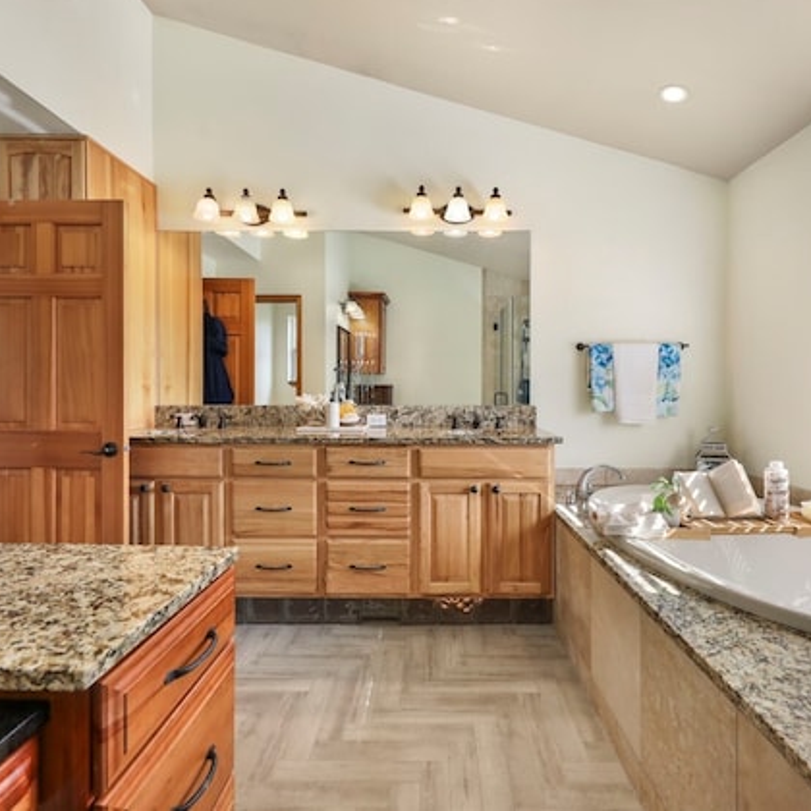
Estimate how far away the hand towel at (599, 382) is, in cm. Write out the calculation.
Endpoints: (601, 342), (602, 413)
Actual size ~ 38.1 cm
Size in the image = sqrt((602 - 601)**2 + (413 - 342)**2) = 71 px
Focal length ~ 570 px
Depth = focal length * actual size / size in the image = 570 * 38.1 / 71 = 305.9 cm
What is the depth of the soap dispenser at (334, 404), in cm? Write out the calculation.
Endpoints: (334, 385), (333, 430)
Actual size ~ 24.6 cm
Size in the image = sqrt((334 - 333)**2 + (430 - 385)**2) = 45 px
Depth = focal length * actual size / size in the image = 570 * 24.6 / 45 = 311.6 cm
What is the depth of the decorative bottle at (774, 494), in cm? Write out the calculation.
Endpoints: (776, 460), (776, 520)
Actual size ~ 24.8 cm
Size in the image = 520 - 460 = 60 px
Depth = focal length * actual size / size in the image = 570 * 24.8 / 60 = 235.6 cm
